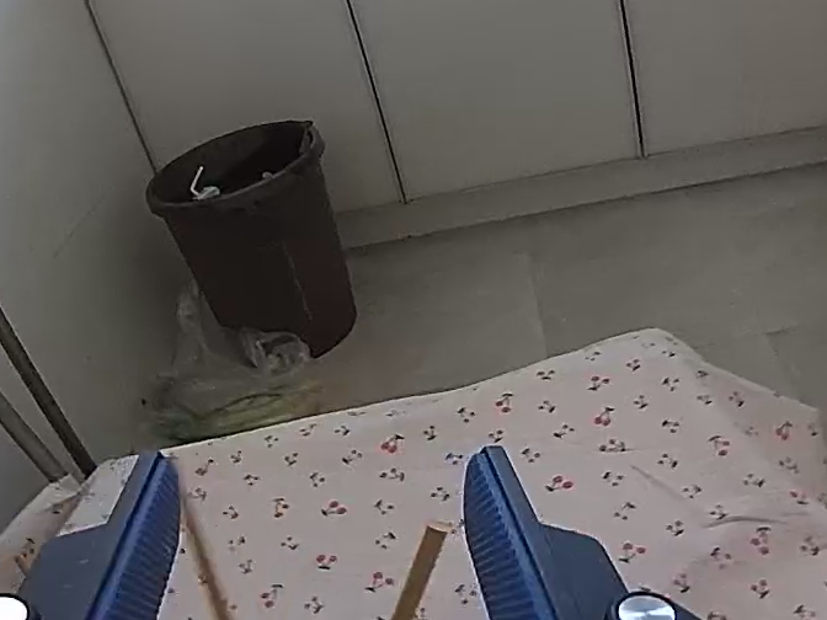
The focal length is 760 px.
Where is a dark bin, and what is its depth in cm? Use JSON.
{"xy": [263, 256], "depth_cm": 101.2}
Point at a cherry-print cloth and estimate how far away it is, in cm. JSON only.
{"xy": [694, 472], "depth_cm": 42.9}
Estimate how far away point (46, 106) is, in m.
0.983
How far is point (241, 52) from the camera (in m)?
1.139
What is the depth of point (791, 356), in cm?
82.0
